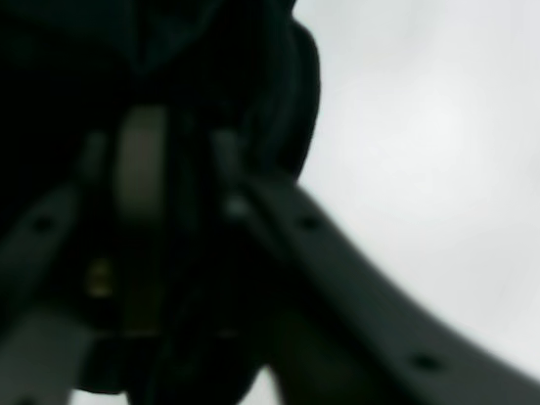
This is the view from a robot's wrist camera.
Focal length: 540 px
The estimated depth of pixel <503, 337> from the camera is 21.8 centimetres.
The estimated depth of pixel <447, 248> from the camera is 20.6 centimetres.
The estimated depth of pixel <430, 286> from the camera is 20.9 centimetres.
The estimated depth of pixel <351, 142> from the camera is 19.1 centimetres.
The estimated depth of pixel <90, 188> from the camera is 9.0 centimetres.
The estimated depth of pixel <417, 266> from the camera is 20.6 centimetres.
